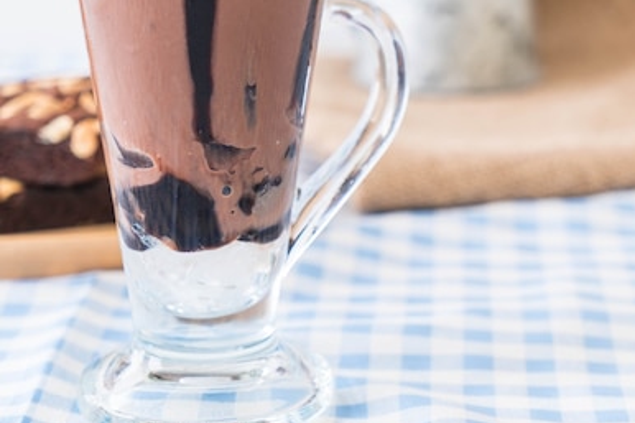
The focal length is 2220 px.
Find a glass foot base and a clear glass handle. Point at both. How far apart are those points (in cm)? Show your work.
Glass foot base: pixel (206, 394), depth ≈ 57.6 cm
Clear glass handle: pixel (361, 137), depth ≈ 60.3 cm
Gap across the image ≈ 7.7 cm
Depth gap = 60.3 - 57.6 = 2.7 cm
Distance = √(gap across the image² + depth gap²) = √(7.7² + 2.7²) = 8.2 cm
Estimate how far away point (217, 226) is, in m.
0.563
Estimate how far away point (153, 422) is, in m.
0.559
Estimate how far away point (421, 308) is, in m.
0.649
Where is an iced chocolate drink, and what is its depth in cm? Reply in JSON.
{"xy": [213, 114], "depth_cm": 55.2}
